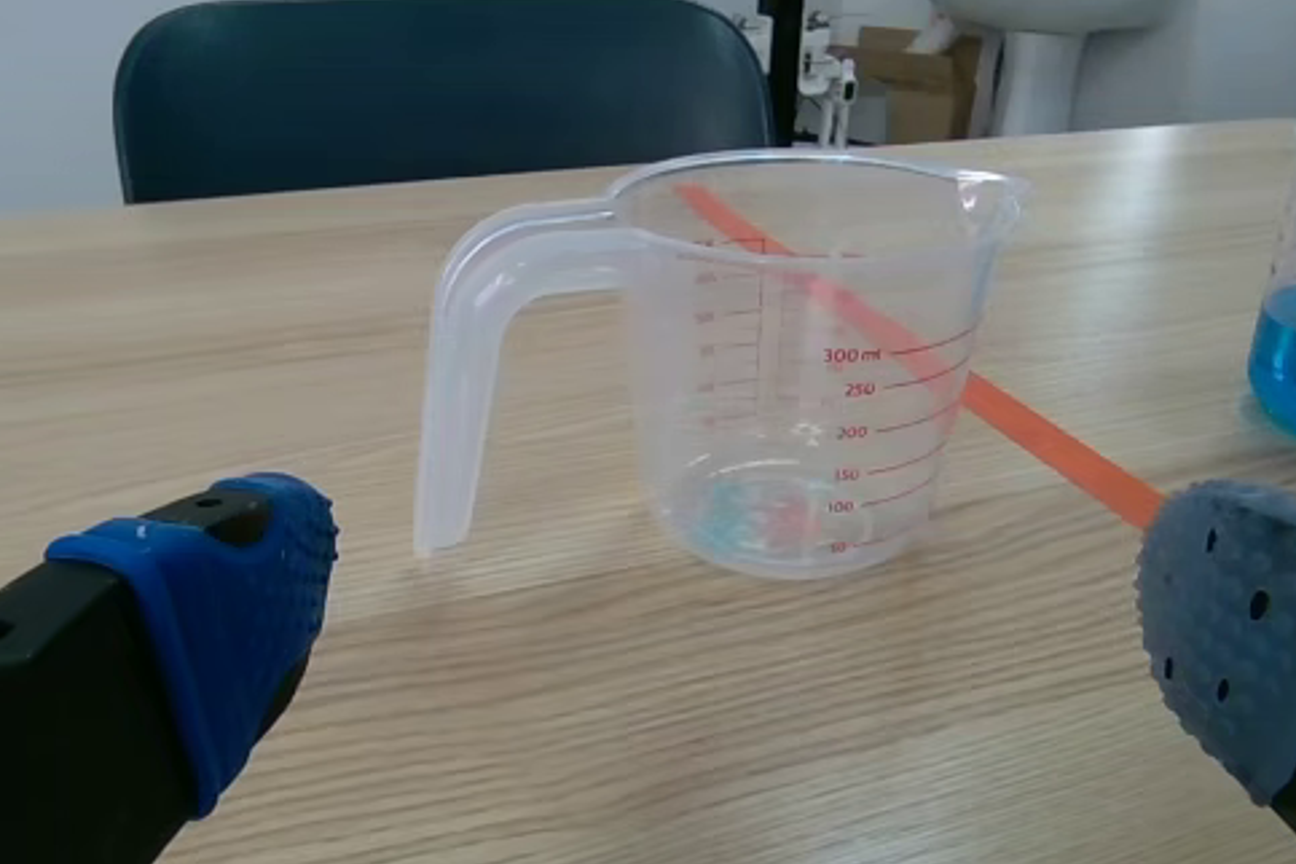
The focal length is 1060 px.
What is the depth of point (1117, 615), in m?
0.26
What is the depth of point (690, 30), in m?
0.75
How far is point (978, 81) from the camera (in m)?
2.19
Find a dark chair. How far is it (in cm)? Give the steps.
Pixel: (441, 81)
Edge pixels: (114, 107), (754, 56)
Apparent size = sqrt((754 - 114)**2 + (107 - 56)**2) = 642 px
Real size ~ 42.9 cm
Depth = focal length * real size / apparent size = 1060 * 42.9 / 642 = 70.8 cm
